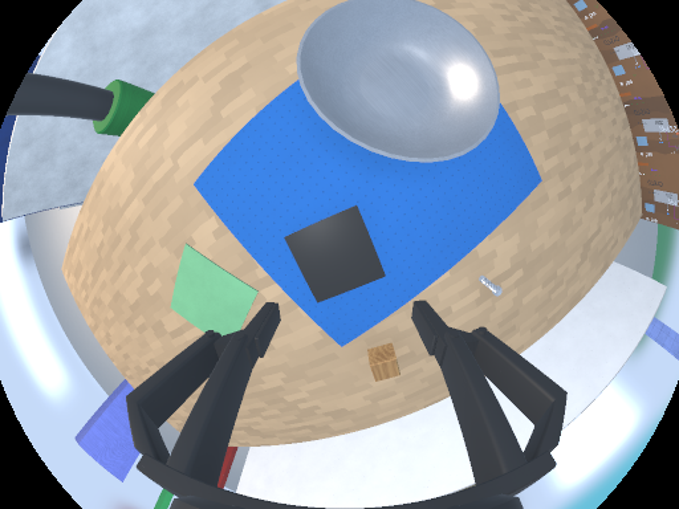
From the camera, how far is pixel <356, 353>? Somewhere near 26.0 cm.
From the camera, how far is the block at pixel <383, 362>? Somewhere near 22.7 cm.
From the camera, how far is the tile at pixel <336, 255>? Somewhere near 22.1 cm.
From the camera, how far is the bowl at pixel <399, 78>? Somewhere near 17.1 cm.
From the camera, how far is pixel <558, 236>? Somewhere near 21.4 cm.
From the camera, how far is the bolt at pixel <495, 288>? Somewhere near 22.5 cm.
